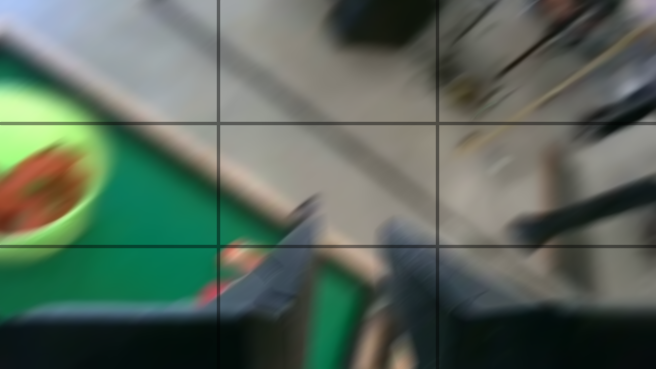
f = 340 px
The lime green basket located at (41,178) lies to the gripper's left.
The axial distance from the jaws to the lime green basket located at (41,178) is 217mm.
